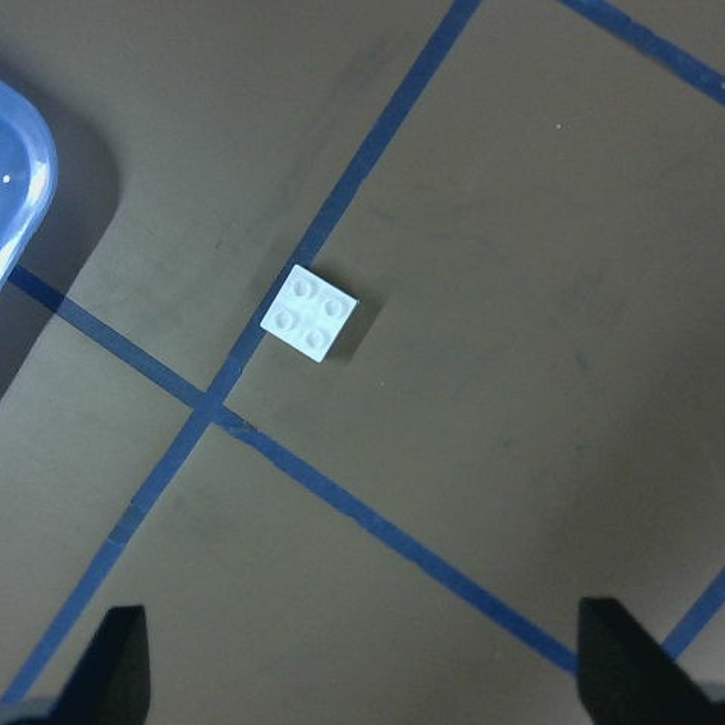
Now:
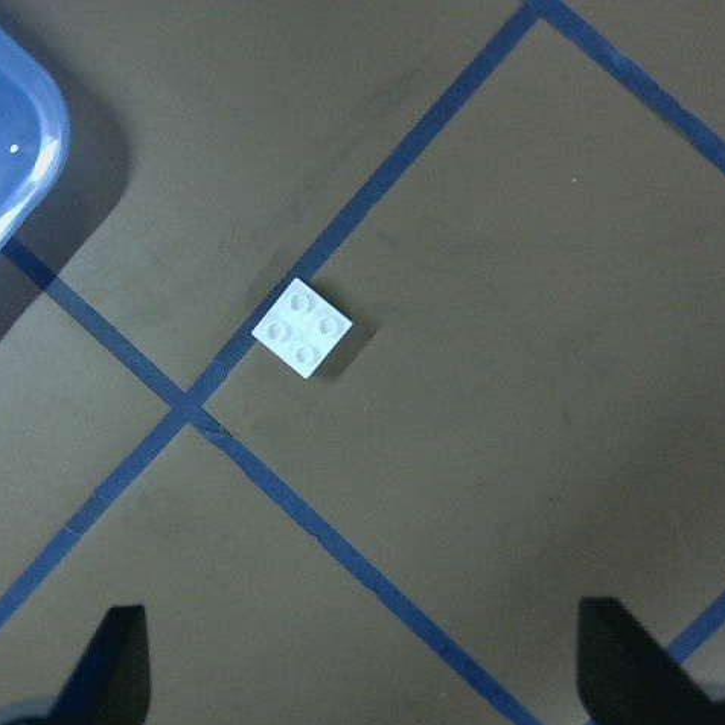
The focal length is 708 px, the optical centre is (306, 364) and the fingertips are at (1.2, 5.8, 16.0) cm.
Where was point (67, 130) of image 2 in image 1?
[54, 152]
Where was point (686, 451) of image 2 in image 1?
[708, 382]
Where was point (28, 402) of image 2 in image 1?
[55, 424]
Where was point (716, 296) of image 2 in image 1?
[718, 222]
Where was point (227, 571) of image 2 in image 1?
[270, 561]
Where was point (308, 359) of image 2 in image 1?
[318, 343]
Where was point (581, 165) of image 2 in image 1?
[564, 109]
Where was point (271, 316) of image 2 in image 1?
[277, 305]
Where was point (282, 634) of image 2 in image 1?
[332, 616]
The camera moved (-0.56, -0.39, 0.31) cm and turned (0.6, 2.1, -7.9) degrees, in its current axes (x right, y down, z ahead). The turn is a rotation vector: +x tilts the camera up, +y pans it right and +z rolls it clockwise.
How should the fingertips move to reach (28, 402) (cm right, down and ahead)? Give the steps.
In image 1: (55, 424)
Lens distortion: small
Corrected for the turn = (55, 424) rotated by (-0.6, -2.1, 7.9) degrees = (19, 395)
Disparity in x = 19 - 28 = -9 px, too small to triangulate
Estimated depth ≈ 34.2 cm
Right of the camera = (x - centre x) × depth / focal length = (28 - 306) × 34.2 / 708 = -13.4 cm
Down from the camera = (y - centre y) × depth / focal length = (402 - 364) × 34.2 / 708 = 1.8 cm
From the fingertips = (right, down, depth) - fingertips = (-13.4, 1.8, 34.2) - (1.2, 5.8, 16.0) = (-14.6, -4.0, 18.2) cm
Between the fingers? no
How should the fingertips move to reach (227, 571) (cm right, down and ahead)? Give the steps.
In image 1: (270, 561)
Lens distortion: small
Corrected for the turn = (270, 561) rotated by (-0.6, -2.1, 7.9) degrees = (216, 561)
Disparity in x = 216 - 227 = -11 px
Pixels from centre = 216 - 306 = -90 px
Depth = (focal length × move right - pixels from centre × move ahead) / disparity = (708 × (-0.56) - (-90) × 0.31) / (-11) = (-396.48 - (-27.9)) / (-11) = -368.58 / (-11) = 33.5 cm
Right of the camera = (x - centre x) × depth / focal length = (227 - 306) × 33.5 / 708 = -3.7 cm
Down from the camera = (y - centre y) × depth / focal length = (571 - 364) × 33.5 / 708 = 9.8 cm
From the fingertips = (right, down, depth) - fingertips = (-3.7, 9.8, 33.5) - (1.2, 5.8, 16.0) = (-4.9, 4.0, 17.5) cm
Between the fingers? no
